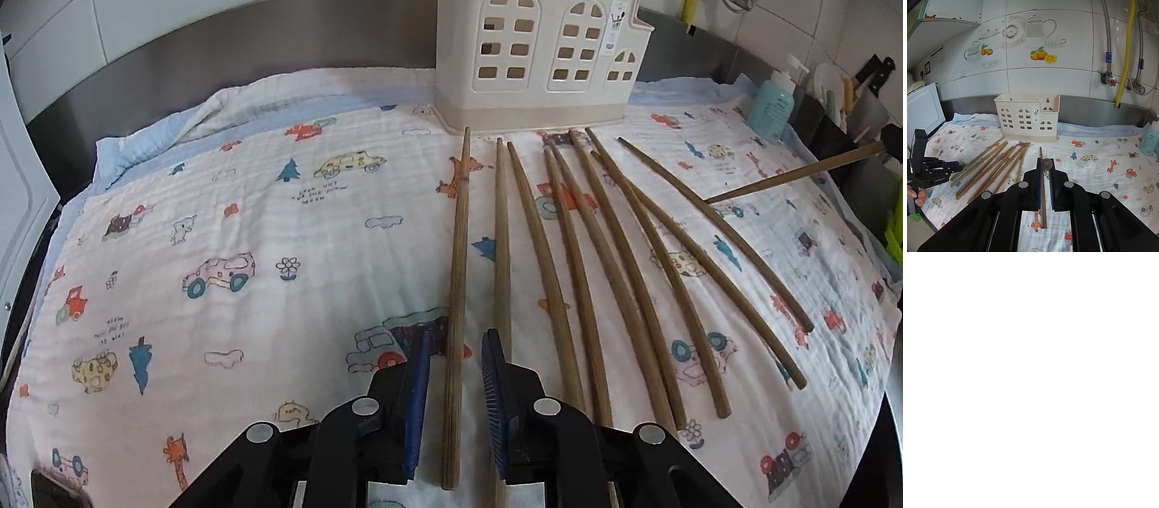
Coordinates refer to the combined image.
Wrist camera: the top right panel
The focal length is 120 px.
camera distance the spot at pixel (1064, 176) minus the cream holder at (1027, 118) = -26.4 centimeters
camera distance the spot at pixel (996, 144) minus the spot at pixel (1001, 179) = 11.4 centimeters
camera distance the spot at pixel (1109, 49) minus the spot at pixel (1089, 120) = -16.6 centimeters
